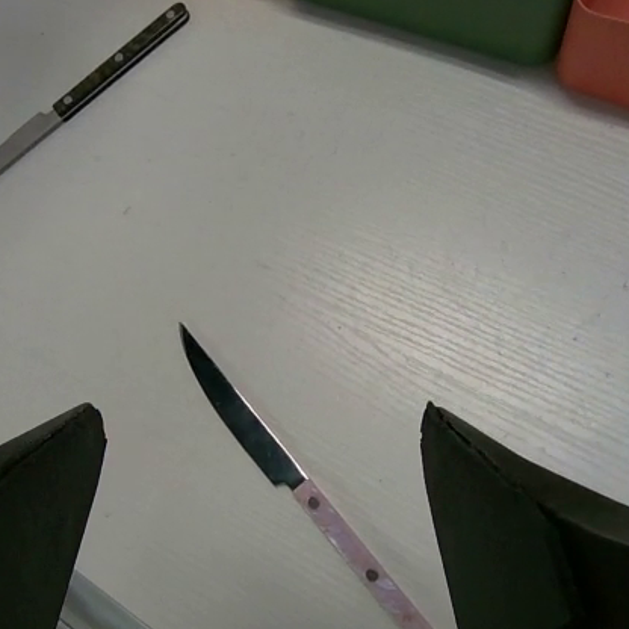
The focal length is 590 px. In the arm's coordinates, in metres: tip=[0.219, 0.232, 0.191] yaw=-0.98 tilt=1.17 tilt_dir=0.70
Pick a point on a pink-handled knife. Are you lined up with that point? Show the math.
Pink-handled knife: at (236, 413)
Where the gripper would land, going straight down: (355, 471)
Offset right in the image ≈ -0.066 m
Offset up in the image ≈ 0.033 m
Image right, in the arm's axes = (cos(yaw), sin(yaw)) = (cos(-0.98), sin(-0.98)) = (0.557, -0.830)
Image up, in the arm's axes = (-sin(yaw), cos(yaw)) = (0.830, 0.557)
Move = offset right × image right + offset up × image up = -0.066 × (0.557, -0.830) + 0.033 × (0.830, 0.557) = (-0.009, 0.073) m
New position = tip + move = (0.219, 0.232) + (-0.009, 0.073) = (0.210, 0.305) m
Length of the move = √((-0.009)² + 0.073²) = 0.074 m
Lined up (within 0.02 m)? 0.074 ≥ 0.02, so no
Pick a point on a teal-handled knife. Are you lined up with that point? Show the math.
Teal-handled knife: at (32, 133)
Where the gripper would land, going straight down: (355, 471)
Offset right in the image ≈ -0.221 m
Offset up in the image ≈ 0.236 m
Image right, in the arm's axes = (cos(yaw), sin(yaw)) = (cos(-0.98), sin(-0.98)) = (0.557, -0.830)
Image up, in the arm's axes = (-sin(yaw), cos(yaw)) = (0.830, 0.557)
Move = offset right × image right + offset up × image up = -0.221 × (0.557, -0.830) + 0.236 × (0.830, 0.557) = (0.073, 0.315) m
New position = tip + move = (0.219, 0.232) + (0.073, 0.315) = (0.292, 0.547) m
Length of the move = √(0.073² + 0.315²) = 0.323 m
Lined up (within 0.02 m)? 0.323 ≥ 0.02, so no
